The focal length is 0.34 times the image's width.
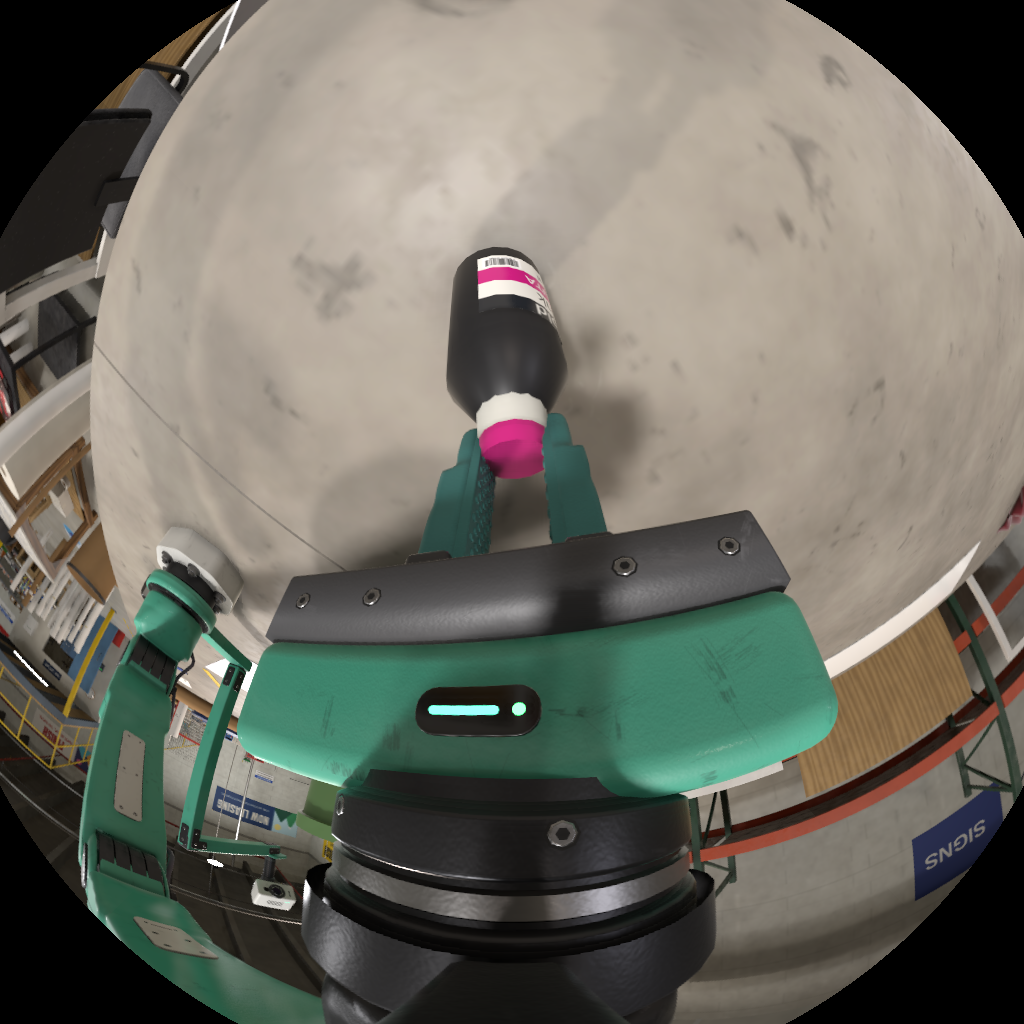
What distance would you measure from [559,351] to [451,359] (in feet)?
0.15

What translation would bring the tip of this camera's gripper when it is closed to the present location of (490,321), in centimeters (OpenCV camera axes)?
(-1.1, -4.9, -1.8)

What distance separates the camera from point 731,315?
0.665 feet

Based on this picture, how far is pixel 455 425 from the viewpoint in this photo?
279mm

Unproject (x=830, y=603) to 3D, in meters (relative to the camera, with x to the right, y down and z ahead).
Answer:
(0.641, 0.184, 0.480)

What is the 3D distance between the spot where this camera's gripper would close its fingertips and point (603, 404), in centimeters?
14.4

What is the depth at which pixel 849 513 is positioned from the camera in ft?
1.07

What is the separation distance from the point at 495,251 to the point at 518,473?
0.445 ft

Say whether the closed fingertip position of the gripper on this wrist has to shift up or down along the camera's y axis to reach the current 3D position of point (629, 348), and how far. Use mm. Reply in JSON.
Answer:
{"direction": "up", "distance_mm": 91}

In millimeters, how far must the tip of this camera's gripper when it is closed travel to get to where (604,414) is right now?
147

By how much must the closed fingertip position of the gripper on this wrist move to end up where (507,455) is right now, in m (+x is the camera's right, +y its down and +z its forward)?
(-0.004, 0.010, -0.020)

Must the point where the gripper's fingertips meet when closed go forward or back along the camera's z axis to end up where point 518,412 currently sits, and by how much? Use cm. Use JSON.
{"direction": "back", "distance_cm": 2.4}

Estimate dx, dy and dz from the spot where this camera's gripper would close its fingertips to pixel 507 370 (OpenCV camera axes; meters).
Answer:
(-0.004, -0.024, -0.021)

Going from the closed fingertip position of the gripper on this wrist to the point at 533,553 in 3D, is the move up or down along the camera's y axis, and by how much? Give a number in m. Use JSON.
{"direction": "down", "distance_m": 0.039}

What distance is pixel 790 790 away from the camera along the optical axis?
2.16m

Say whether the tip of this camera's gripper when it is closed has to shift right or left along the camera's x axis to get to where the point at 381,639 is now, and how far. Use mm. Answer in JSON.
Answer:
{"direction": "left", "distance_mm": 26}

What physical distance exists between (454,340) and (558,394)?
2.07 inches

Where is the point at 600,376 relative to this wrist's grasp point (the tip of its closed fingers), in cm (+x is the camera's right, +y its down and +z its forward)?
(6.5, -7.2, 9.8)

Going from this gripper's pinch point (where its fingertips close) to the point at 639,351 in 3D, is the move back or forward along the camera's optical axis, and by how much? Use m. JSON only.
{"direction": "forward", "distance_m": 0.082}

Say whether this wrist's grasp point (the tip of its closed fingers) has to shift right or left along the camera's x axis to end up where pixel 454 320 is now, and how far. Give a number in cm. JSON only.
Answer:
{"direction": "left", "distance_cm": 3.0}
